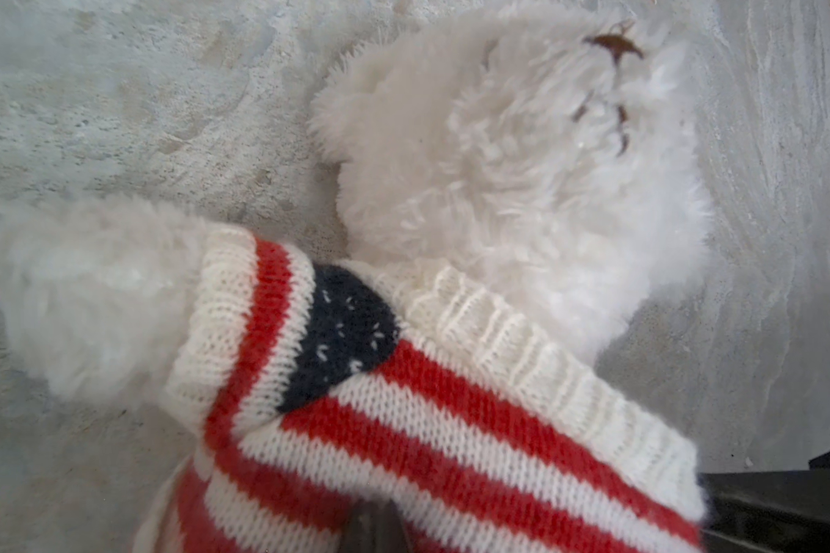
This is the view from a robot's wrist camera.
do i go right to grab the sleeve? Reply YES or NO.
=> NO
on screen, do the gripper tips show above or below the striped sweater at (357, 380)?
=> below
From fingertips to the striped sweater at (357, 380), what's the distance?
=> 1.2 inches
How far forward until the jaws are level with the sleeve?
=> 0.7 inches
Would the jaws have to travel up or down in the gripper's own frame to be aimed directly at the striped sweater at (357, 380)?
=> up
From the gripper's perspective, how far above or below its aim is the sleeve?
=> up 1.6 inches
